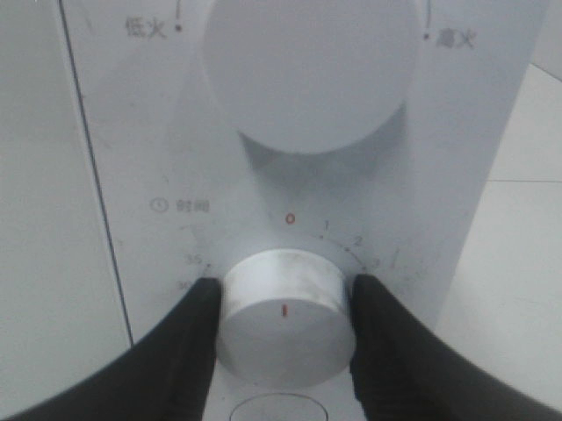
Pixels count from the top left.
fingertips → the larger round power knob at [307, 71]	70 millimeters
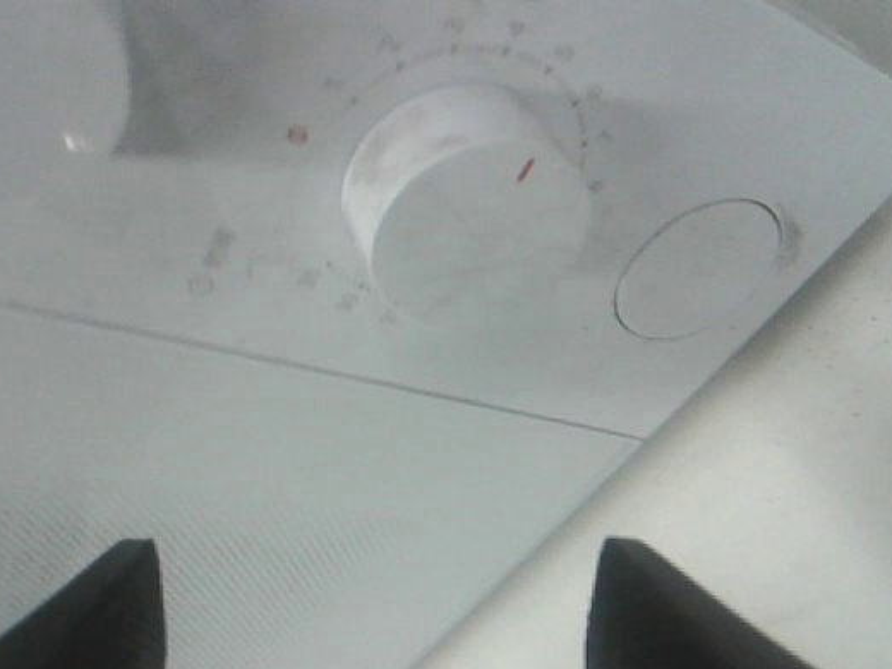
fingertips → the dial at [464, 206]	59 millimeters
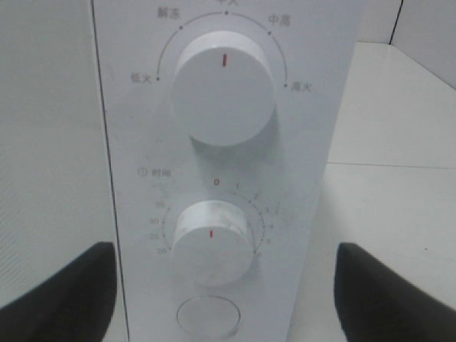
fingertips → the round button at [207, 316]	109 millimeters
